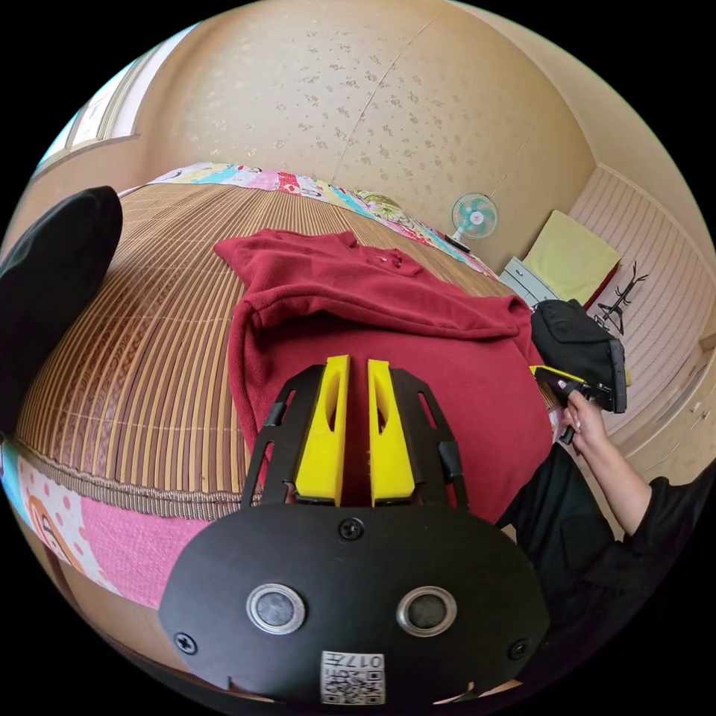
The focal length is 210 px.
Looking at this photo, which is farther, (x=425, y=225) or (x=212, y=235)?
(x=425, y=225)

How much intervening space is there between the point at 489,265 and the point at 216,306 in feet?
9.592

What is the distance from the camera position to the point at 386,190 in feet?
4.515

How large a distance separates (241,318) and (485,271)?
1720mm

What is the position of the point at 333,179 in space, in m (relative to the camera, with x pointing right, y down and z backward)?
(-0.217, -1.423, -1.222)

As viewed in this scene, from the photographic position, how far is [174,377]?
126 mm

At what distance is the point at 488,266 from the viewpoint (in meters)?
2.192

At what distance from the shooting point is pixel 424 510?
0.163 ft

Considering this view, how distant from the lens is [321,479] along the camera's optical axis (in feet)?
0.210

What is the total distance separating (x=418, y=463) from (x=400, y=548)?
0.033m

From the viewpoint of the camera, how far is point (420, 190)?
1.413 m

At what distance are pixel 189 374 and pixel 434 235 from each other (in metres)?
1.862

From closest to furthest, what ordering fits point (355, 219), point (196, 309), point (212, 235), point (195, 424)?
point (195, 424) < point (196, 309) < point (212, 235) < point (355, 219)

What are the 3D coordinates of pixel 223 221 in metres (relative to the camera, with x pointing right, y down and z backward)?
(-0.292, -0.304, -0.324)

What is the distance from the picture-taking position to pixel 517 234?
186.7cm

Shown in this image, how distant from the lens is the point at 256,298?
0.147 meters

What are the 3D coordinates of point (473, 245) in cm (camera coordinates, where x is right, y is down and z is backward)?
(123.6, -132.2, -190.5)

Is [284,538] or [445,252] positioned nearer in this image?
[284,538]

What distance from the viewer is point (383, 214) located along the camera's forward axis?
1.154 metres

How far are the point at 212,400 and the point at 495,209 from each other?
2.156 metres

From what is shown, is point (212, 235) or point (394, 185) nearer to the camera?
point (212, 235)

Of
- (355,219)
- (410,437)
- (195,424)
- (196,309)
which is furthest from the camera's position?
(355,219)

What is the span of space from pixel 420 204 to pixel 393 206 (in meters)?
0.537
